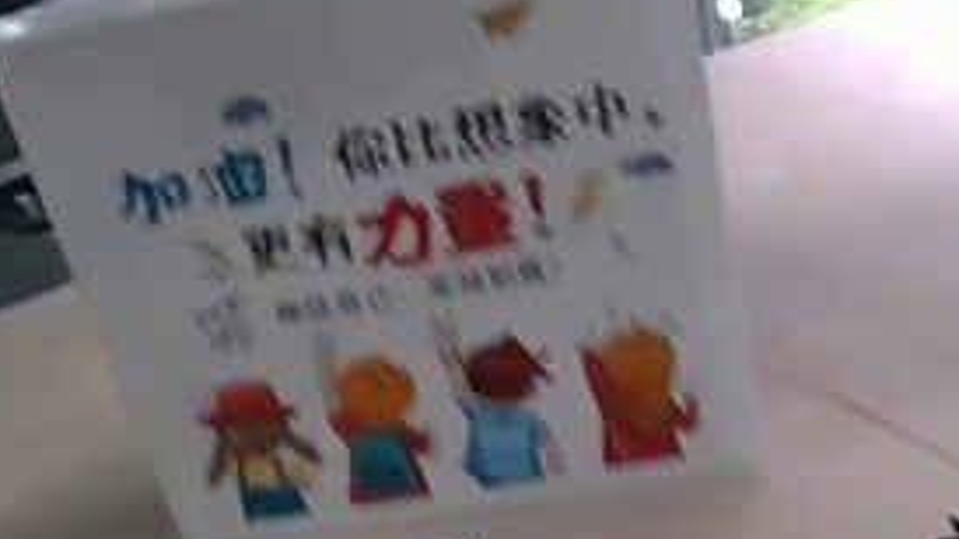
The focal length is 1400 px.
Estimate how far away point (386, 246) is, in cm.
33.1
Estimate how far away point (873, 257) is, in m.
0.455
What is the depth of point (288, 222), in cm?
33.1
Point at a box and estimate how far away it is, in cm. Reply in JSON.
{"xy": [372, 159], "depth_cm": 32.2}
